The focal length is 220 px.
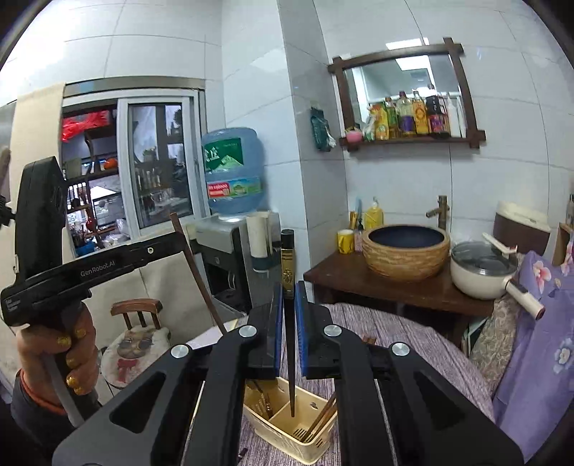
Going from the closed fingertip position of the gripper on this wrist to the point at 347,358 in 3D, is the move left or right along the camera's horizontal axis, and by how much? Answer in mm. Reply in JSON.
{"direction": "right", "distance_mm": 19}

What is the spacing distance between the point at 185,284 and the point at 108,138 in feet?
2.91

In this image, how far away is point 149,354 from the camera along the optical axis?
1.925ft

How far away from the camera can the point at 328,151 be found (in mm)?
985

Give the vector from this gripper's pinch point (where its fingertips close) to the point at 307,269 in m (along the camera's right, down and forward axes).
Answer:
(0.093, 0.138, 0.880)

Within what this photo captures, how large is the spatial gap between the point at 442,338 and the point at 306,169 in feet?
2.63

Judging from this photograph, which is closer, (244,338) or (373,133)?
(244,338)

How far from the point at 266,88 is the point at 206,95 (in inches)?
15.24

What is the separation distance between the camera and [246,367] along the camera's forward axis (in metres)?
0.06

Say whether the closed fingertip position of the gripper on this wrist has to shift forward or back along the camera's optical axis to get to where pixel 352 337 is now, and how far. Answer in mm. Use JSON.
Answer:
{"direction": "back", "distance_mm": 56}

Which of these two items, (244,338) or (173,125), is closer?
(244,338)

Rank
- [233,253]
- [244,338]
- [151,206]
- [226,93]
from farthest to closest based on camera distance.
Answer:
1. [226,93]
2. [151,206]
3. [233,253]
4. [244,338]

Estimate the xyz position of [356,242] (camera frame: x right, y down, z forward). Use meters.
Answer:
(0.350, 0.055, 1.087)

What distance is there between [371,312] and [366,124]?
0.85m

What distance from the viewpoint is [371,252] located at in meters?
0.77

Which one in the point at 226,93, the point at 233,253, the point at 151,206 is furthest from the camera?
the point at 226,93

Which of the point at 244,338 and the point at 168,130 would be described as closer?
the point at 244,338

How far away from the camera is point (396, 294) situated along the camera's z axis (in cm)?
67.3

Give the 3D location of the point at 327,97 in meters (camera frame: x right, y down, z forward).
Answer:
(0.212, -0.710, 1.002)

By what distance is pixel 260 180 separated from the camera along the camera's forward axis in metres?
1.01

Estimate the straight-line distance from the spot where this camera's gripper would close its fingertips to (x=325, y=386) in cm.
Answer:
38.6

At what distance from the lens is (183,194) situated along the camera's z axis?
1064mm

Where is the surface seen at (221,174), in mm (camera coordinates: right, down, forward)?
(-272, -239, 866)

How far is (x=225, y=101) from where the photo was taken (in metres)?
1.08

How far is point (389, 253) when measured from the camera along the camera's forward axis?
0.70 metres

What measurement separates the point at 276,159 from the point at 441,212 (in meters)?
0.78

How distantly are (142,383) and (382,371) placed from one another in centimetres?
8.0
